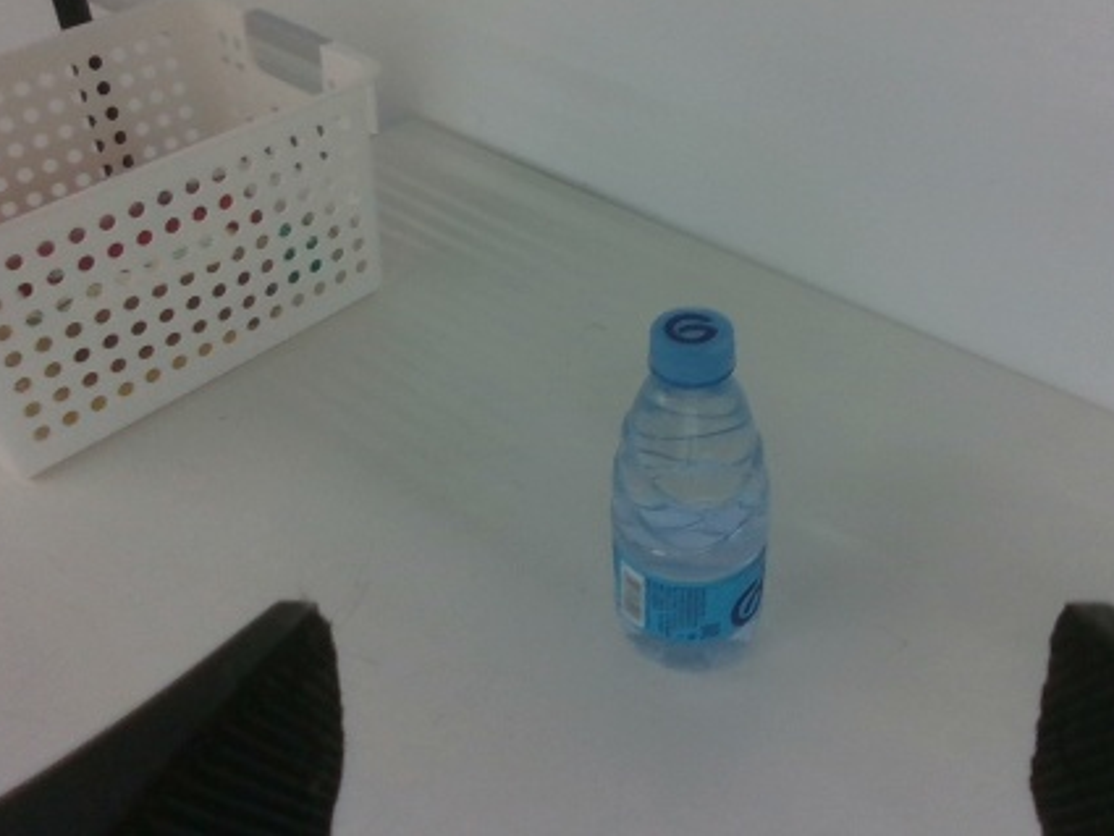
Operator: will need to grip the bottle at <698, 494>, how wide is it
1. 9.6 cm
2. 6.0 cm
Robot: 2.
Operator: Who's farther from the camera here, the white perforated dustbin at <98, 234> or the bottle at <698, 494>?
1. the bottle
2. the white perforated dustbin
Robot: 2.
